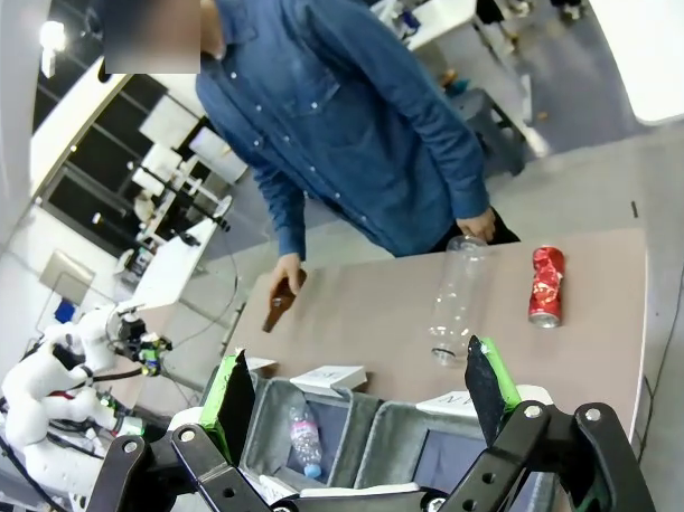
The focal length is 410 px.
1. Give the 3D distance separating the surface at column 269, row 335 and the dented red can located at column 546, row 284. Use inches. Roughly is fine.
Roughly 32in in a straight line.
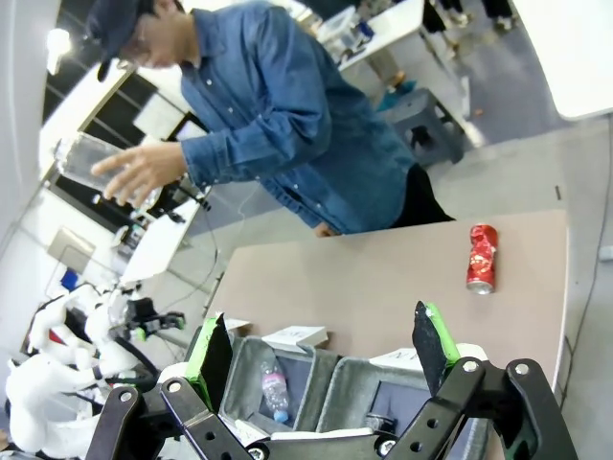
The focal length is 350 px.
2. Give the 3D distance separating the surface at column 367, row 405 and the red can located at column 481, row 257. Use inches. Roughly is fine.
Roughly 14in in a straight line.
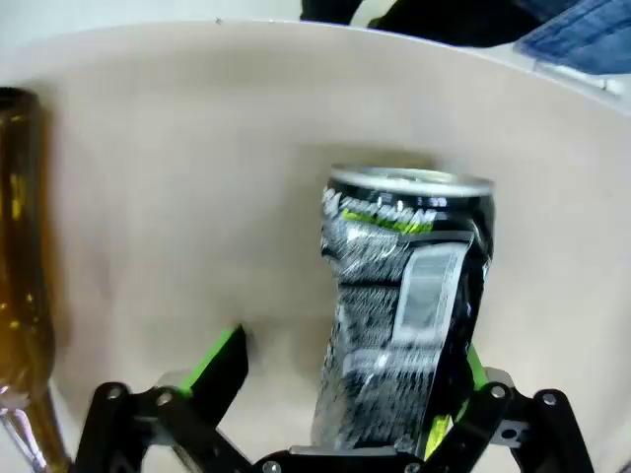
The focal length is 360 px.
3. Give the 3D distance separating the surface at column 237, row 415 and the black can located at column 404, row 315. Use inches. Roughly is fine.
Roughly 4in in a straight line.
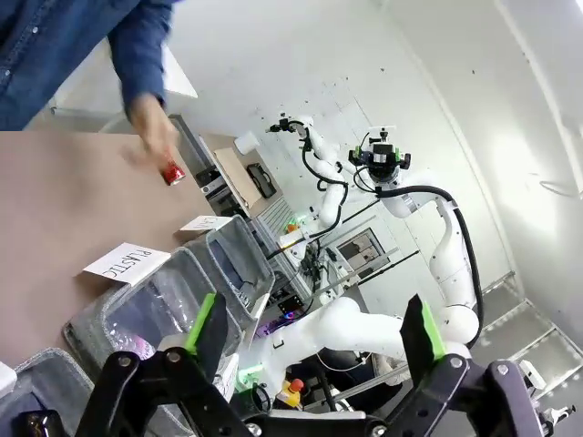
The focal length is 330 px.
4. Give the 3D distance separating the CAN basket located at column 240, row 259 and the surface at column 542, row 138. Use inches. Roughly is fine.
Roughly 83in in a straight line.
